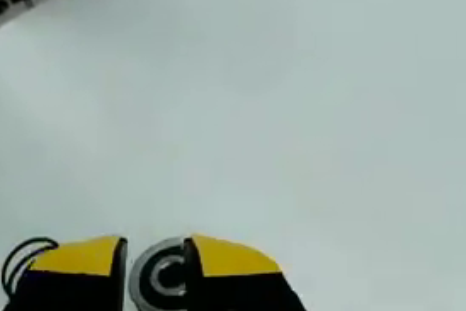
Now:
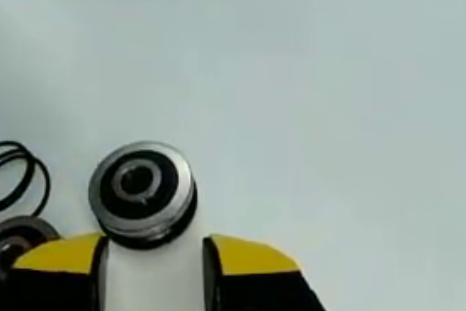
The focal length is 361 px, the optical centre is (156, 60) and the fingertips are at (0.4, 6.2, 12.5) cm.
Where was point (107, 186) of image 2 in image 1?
[146, 280]
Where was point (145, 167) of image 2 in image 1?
[178, 262]
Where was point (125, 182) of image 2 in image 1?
[161, 277]
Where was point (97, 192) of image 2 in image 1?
[136, 285]
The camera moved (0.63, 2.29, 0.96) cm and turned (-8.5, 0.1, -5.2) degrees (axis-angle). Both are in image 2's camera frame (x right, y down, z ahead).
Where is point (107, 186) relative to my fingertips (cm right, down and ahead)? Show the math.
In image 1: (146, 280)
Lens distortion: too large to triangulate
Estimated depth ≈ 13.5 cm
Right of the camera ≈ -1.9 cm
Down from the camera ≈ 5.0 cm
From the fingertips = (right, down, depth) - fingertips = (-1.9, 5.0, 13.5) - (0.4, 6.2, 12.5) = (-2.3, -1.2, 1.0) cm
Between the fingers? maybe
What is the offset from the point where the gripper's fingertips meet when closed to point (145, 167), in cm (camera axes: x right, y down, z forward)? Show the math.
In image 1: (178, 262)
Lens distortion: too large to triangulate
Estimated depth ≈ 13.7 cm
Right of the camera = (x - centre x) × depth / focal length = (145 - 156) × 13.7 / 361 = -0.4 cm
Down from the camera = (y - centre y) × depth / focal length = (167 - 60) × 13.7 / 361 = 4.1 cm
From the fingertips = (right, down, depth) - fingertips = (-0.4, 4.1, 13.7) - (0.4, 6.2, 12.5) = (-0.8, -2.1, 1.2) cm
Between the fingers? no
